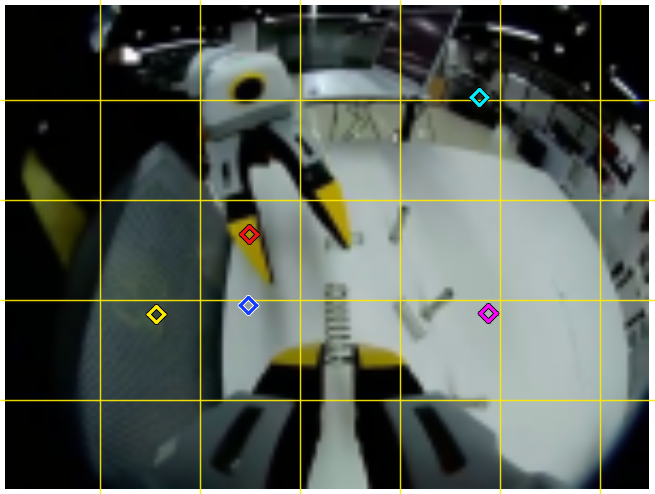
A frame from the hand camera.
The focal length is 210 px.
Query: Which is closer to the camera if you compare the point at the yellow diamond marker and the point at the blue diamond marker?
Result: The point at the yellow diamond marker is the nearer one.
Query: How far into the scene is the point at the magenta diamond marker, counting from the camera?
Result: It's roughly 228 mm from the lens.
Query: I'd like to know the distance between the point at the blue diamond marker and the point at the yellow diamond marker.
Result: Looks like 114 mm.
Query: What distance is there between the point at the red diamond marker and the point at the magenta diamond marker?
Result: ~299 mm
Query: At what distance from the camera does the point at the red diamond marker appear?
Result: 138 mm from the camera.
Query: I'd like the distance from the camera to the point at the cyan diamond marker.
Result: Estimated at 2912 mm.
